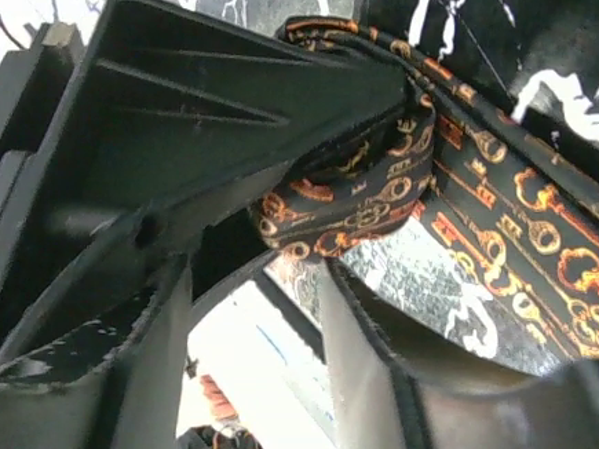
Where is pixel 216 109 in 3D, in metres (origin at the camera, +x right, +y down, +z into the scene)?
(-0.020, -0.028, 0.130)

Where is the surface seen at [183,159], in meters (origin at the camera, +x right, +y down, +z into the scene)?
(-0.028, -0.016, 0.126)

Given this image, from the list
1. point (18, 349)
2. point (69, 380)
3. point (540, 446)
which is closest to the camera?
point (540, 446)

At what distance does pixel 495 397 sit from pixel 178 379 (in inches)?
3.19

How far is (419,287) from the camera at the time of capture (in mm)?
210

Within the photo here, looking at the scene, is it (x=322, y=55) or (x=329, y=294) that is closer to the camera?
(x=329, y=294)

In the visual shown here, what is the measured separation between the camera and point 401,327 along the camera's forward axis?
0.10 metres

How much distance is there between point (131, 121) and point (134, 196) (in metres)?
0.02

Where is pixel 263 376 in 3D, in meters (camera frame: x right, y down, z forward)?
(-0.036, 0.150, 0.540)

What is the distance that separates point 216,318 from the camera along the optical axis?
58.3 cm

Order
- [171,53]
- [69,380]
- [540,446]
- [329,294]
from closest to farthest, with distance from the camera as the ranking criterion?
[540,446]
[69,380]
[329,294]
[171,53]

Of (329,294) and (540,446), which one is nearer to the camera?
(540,446)

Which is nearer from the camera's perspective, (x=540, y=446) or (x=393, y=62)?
(x=540, y=446)

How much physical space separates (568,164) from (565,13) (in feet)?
0.11

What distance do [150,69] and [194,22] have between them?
17 millimetres

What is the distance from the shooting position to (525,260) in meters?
0.15

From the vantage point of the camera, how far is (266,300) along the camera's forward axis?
39.4 cm

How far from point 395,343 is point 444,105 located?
75mm

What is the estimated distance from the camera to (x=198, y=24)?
0.443 ft

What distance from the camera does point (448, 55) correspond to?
13.5 centimetres

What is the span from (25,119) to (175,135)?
3.6 cm

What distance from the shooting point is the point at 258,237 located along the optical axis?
0.17m

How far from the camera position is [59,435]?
50 millimetres
